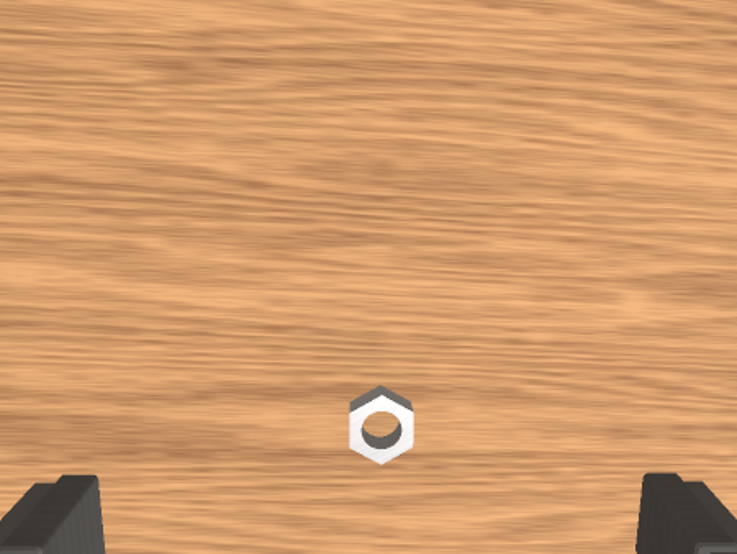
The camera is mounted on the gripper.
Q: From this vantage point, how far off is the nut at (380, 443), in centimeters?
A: ~23 centimeters
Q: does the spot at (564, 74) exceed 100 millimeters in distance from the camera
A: yes
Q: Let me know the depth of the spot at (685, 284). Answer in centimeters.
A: ~23 centimeters
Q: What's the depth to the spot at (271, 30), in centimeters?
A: ~21 centimeters
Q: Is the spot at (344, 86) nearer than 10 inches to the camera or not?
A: yes
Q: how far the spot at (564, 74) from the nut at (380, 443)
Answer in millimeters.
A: ~123 millimeters
